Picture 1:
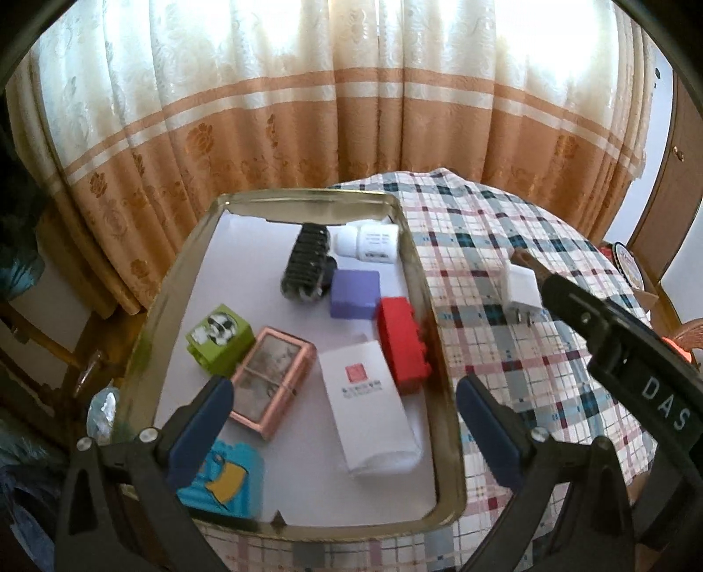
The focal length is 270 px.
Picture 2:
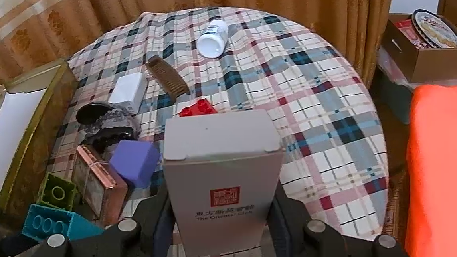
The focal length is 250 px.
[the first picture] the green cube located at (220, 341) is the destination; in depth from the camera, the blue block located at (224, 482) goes farther
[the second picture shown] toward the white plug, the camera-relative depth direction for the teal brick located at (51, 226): farther
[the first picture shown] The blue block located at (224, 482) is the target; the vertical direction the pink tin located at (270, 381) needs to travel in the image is down.
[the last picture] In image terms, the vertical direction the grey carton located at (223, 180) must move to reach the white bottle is up.
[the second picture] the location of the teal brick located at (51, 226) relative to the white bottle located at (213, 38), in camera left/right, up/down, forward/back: 5 in left, 7 in down and 6 in back
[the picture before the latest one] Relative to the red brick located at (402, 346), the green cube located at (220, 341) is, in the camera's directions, 5 in left, 0 in up and 0 in back.
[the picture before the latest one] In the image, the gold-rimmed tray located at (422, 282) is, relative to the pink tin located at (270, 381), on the right.
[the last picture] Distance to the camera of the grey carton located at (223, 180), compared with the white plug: closer.
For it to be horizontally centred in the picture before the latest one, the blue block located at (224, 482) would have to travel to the right.
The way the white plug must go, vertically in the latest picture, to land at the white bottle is up.
